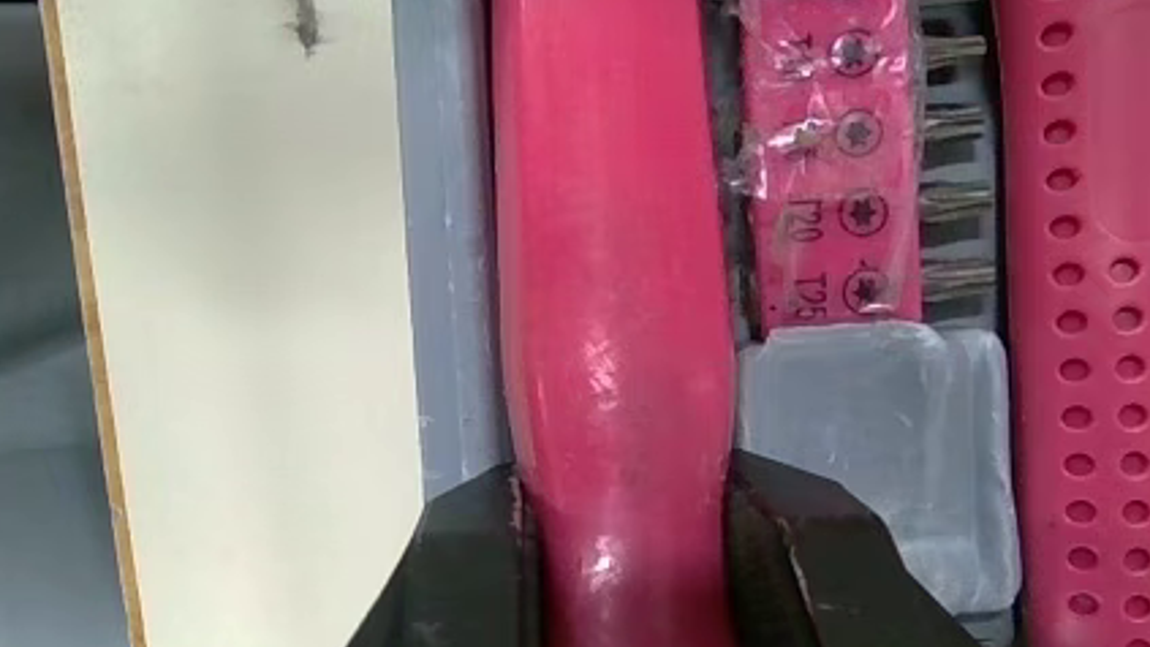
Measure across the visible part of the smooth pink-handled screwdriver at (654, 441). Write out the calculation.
Real span ≈ 1.9 cm
Edges: (516, 450), (731, 437)
Span in the image = √((731 − 516)² + (450 − 437)²) = 215 px
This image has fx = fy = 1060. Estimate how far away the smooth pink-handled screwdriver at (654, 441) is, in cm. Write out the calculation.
Depth = focal length × real span ÷ span in the image = 1060 × 1.9 ÷ 215 = 9.4 cm
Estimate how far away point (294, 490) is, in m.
0.126
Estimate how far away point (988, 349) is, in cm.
10.1
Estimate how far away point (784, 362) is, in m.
0.099
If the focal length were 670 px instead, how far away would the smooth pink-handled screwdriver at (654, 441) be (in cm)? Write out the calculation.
Depth = focal length × real span ÷ span in the image = 670 × 1.9 ÷ 215 = 5.9 cm
